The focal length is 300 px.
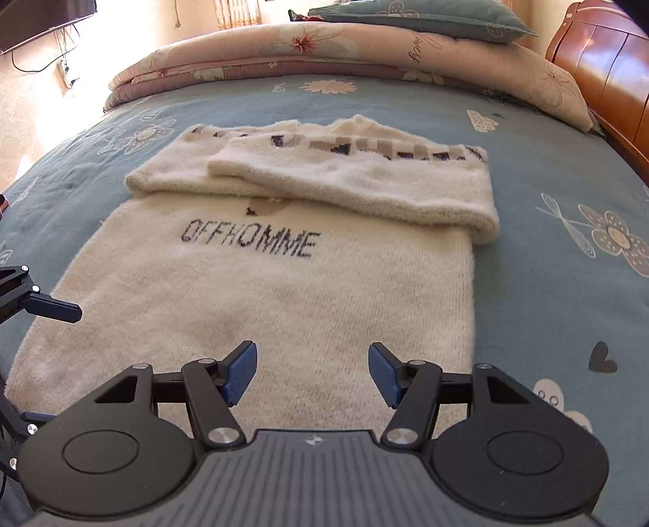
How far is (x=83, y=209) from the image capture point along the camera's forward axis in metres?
0.392

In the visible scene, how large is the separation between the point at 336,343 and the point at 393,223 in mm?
137

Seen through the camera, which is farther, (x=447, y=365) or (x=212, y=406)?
(x=447, y=365)

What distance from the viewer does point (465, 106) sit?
567mm

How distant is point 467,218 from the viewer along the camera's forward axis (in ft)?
0.827

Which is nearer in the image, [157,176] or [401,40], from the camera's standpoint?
[157,176]

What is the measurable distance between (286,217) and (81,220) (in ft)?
1.148

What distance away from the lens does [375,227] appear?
11.04 inches

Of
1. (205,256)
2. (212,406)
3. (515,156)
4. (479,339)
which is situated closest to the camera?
(212,406)

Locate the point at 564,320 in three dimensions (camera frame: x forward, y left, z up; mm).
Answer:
(206, -231, -39)

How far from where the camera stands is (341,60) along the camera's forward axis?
73.1 cm

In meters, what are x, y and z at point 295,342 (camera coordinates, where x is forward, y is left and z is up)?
(0.212, 0.013, -0.045)

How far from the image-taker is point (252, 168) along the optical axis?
1.073 feet

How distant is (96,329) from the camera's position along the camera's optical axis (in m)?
0.232

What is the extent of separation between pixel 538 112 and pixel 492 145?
1.547ft

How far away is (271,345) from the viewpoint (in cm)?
21.1

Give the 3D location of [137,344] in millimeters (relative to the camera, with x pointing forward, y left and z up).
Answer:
(219, 149, -56)

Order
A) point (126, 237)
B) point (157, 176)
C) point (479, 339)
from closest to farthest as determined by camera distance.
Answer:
point (479, 339) < point (126, 237) < point (157, 176)

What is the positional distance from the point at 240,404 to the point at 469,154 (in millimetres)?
383

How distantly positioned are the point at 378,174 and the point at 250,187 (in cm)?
14.6

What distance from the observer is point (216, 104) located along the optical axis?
25.47 inches

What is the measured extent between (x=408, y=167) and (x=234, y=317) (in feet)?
0.851
